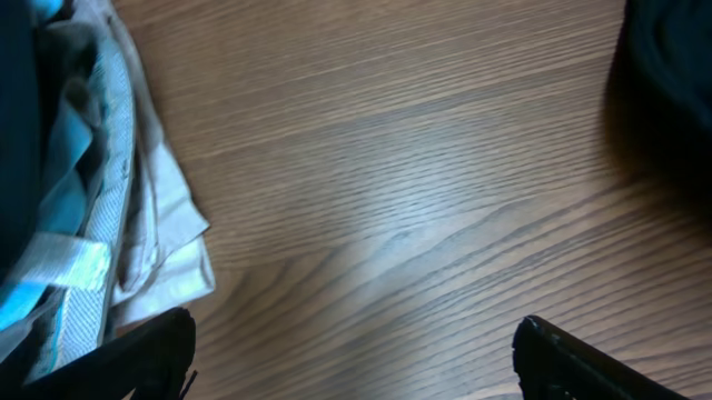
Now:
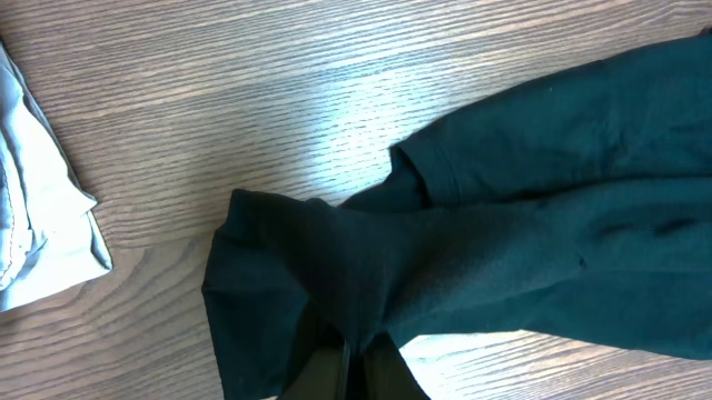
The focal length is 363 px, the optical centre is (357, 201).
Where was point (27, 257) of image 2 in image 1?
[150, 272]
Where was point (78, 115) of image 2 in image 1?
[199, 154]
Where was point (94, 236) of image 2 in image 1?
[203, 257]
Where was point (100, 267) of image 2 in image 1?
[206, 287]
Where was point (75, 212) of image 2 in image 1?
[191, 233]
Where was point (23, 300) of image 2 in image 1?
[142, 314]
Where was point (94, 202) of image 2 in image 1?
[206, 225]
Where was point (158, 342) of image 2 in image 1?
[250, 366]
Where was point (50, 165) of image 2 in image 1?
[176, 192]
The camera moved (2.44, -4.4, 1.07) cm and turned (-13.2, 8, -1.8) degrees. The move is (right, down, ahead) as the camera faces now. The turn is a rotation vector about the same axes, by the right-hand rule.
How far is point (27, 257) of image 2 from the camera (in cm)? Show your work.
Same point in image 1: (150, 272)
Lens distortion: small
With the camera's turn undone = (150, 272) rotated by (13.2, -8, 1.8) degrees = (80, 182)
Parallax in y = 182 - 257 = -75 px
Pixels from centre = 182 - 201 = -19 px
Depth = (focal length · move down - pixels from centre · move ahead) / parallax = (363 · (-4.4) - (-19) · 1.07) / (-75) = (-1597.2 - (-20.33)) / (-75) = -1576.87 / (-75) = 21.0 cm
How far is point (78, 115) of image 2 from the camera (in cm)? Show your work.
Same point in image 1: (199, 154)
Lens distortion: small
With the camera's turn undone = (199, 154) rotated by (13.2, -8, 1.8) degrees = (125, 50)
Parallax in y = 50 - 115 = -65 px
Pixels from centre = 50 - 201 = -151 px
Depth = (focal length · move down - pixels from centre · move ahead) / parallax = (363 · (-4.4) - (-151) · 1.07) / (-65) = (-1597.2 - (-161.57)) / (-65) = -1435.63 / (-65) = 22.1 cm
